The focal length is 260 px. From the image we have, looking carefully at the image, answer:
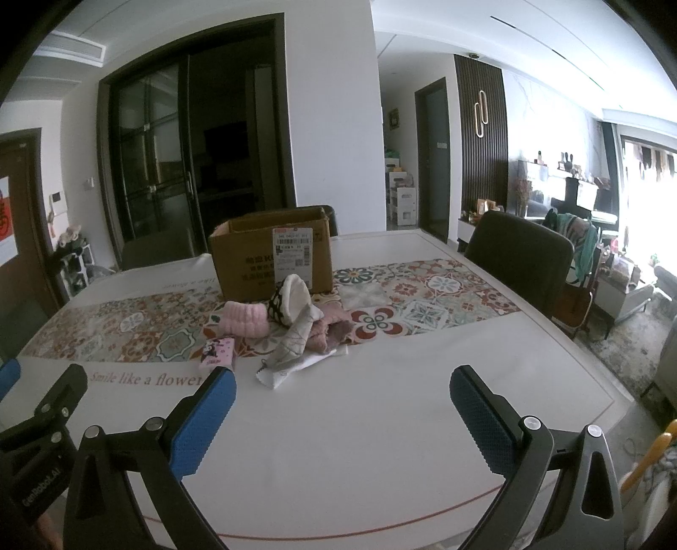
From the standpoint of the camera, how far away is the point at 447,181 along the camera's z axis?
9.255 ft

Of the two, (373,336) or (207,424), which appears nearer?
(207,424)

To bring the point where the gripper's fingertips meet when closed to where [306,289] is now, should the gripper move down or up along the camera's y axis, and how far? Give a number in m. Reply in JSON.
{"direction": "up", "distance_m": 0.040}

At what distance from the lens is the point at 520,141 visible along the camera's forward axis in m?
2.204

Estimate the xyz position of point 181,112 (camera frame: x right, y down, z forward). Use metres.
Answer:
(-1.146, -1.276, 1.262)

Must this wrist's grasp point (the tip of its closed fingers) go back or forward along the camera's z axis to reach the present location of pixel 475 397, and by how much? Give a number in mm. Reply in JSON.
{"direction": "back", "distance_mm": 48}

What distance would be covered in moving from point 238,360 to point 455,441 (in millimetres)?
317

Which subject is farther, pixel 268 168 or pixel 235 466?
pixel 268 168

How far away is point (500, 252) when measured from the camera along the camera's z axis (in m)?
0.610

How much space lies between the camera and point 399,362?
34.8 centimetres

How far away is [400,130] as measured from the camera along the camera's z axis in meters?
3.521

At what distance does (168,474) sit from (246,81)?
2086 mm

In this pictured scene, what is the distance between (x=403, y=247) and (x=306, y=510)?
0.712m

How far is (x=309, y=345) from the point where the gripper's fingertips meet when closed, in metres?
0.230

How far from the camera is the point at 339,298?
51.7 cm

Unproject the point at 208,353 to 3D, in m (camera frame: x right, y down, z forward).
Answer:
(-0.195, 0.091, 0.338)

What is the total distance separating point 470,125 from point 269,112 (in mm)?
2052

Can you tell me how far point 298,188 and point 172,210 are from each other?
99.2 centimetres

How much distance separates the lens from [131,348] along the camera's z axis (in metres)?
0.385

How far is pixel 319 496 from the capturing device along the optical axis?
187 millimetres

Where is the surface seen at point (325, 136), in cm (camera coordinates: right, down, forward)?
(-10.5, -97.8, 143.9)

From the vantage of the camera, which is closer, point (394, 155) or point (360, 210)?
point (360, 210)

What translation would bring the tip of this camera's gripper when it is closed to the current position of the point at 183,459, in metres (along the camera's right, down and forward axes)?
(-0.050, 0.016, -0.072)

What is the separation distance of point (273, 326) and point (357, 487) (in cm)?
30.8

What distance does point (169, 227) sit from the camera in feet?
5.389

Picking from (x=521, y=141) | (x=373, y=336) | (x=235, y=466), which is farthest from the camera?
(x=521, y=141)

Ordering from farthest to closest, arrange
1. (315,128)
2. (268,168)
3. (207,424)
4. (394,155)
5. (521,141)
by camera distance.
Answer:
(394,155) > (521,141) > (268,168) > (315,128) > (207,424)
